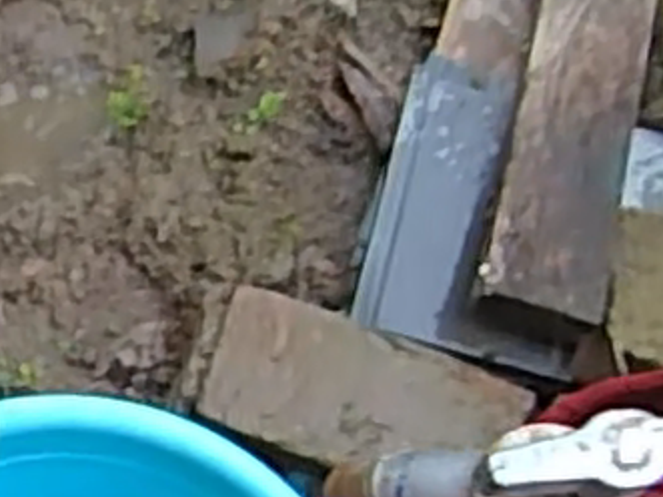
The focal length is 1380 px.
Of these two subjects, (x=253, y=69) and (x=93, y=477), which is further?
(x=253, y=69)

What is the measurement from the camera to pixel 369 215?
1.158 metres

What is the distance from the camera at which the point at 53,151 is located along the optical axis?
47.32 inches

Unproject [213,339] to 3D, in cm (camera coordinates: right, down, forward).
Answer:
(-9.3, 7.1, 108.0)

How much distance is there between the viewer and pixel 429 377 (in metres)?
1.089

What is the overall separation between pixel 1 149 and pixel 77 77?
9.6 centimetres

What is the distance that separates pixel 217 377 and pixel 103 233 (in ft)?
0.622

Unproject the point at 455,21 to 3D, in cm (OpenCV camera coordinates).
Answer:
(10.9, -20.2, 125.0)

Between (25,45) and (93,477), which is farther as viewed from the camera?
(25,45)

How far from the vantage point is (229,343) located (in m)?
1.077

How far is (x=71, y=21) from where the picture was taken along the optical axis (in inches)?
48.92

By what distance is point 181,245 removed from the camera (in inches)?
46.09

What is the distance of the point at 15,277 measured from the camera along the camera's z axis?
116.1 cm

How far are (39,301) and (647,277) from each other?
0.494 m

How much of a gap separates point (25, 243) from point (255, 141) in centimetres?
22.1

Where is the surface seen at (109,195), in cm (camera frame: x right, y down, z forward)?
(-19.2, -4.6, 118.3)

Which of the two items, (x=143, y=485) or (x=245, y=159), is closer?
(x=143, y=485)

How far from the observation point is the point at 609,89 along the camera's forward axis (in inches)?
44.88

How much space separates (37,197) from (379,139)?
30.6 centimetres

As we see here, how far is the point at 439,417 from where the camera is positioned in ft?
3.522

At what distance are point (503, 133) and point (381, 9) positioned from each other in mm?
191
